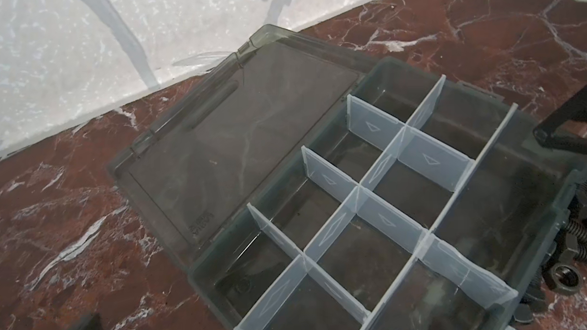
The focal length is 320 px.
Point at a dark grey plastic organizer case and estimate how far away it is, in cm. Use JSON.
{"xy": [352, 196], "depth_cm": 28.4}
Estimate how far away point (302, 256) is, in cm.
27.7
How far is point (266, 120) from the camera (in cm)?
40.4
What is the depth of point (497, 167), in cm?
31.2
